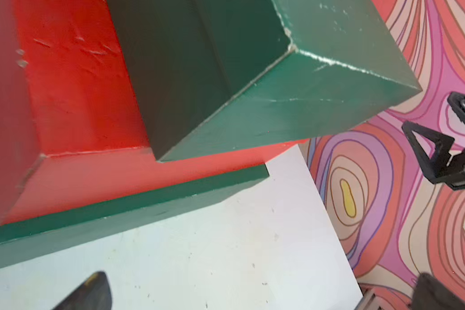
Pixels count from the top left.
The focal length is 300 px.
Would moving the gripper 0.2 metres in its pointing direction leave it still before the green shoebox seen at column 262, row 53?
No
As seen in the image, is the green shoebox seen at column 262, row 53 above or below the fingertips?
Above
